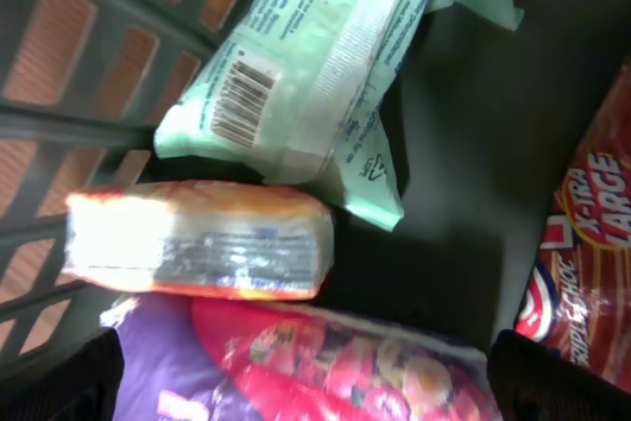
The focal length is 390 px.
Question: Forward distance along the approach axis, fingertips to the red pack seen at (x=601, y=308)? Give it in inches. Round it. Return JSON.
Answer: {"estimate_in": 1}

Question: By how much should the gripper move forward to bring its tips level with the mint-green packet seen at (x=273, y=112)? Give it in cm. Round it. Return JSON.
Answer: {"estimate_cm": 4}

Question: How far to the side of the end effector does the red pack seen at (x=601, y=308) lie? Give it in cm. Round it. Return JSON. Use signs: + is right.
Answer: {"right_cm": 10}

